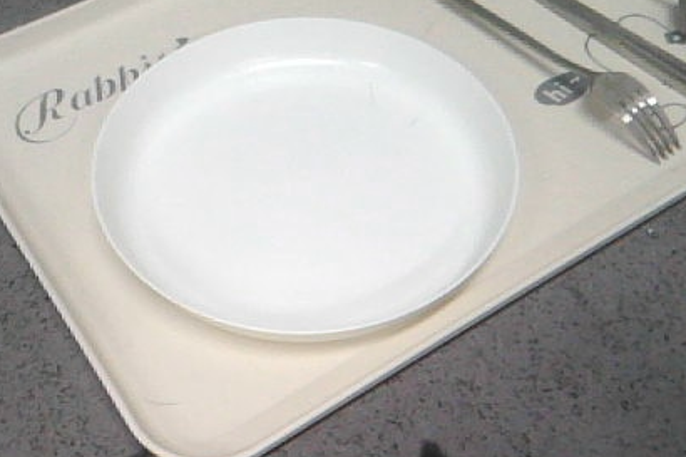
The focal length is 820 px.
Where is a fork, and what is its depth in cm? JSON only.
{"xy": [616, 97], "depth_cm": 38.5}
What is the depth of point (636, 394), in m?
0.31
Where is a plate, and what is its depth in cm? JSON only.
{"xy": [305, 178], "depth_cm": 37.1}
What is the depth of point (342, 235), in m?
0.35
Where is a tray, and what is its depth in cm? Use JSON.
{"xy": [204, 394], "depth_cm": 31.5}
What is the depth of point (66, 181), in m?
0.38
